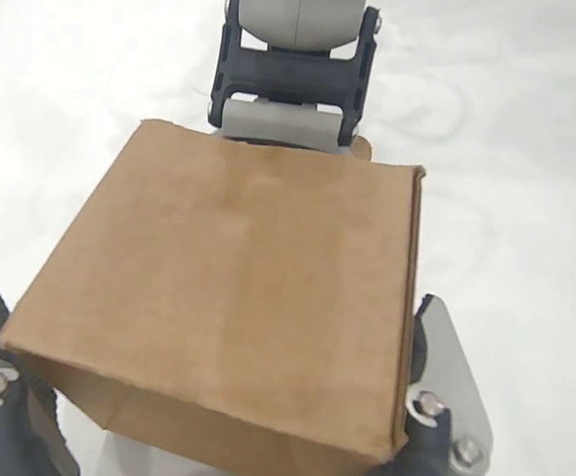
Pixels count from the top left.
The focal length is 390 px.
the camera and the spot at (552, 333) more than 5.1 inches apart? yes
Compare the depth of the spot at (205, 101) and the spot at (549, 467). Which is farther? the spot at (205, 101)
Which sits in front relative to the camera, the spot at (558, 69) or the spot at (301, 314)? the spot at (301, 314)
